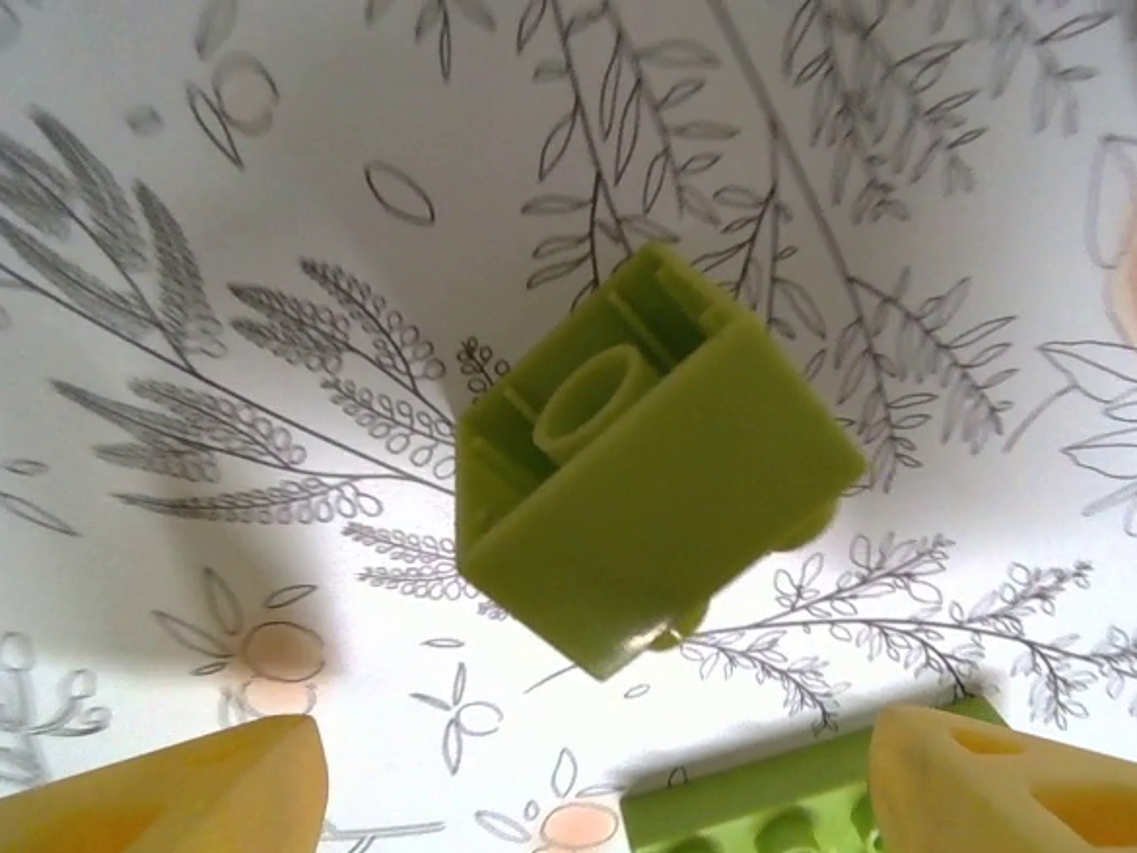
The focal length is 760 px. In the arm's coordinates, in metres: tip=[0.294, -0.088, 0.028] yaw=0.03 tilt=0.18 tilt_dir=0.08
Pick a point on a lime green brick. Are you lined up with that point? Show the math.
Lime green brick: pixel (652, 451)
Spot straight below the gripper: (575, 657)
Gap right in the image ≈ 0.002 m
Gap up in the image ≈ 0.046 m
Image right, in the arm's axes = (cos(yaw), sin(yaw)) = (cos(0.03), sin(0.03)) = (1.000, 0.030)
Image up, in the arm's axes = (-sin(yaw), cos(yaw)) = (-0.030, 1.000)
Move = gap right × image right + gap up × image up = 0.002 × (1.000, 0.030) + 0.046 × (-0.030, 1.000) = (0.001, 0.046) m
Target = tip + move = (0.294, -0.088) + (0.001, 0.046) = (0.295, -0.042) m
Length of the move = √(0.001² + 0.046²) = 0.046 m
Lined up (within 0.02 m)? 0.046 ≥ 0.02, so no
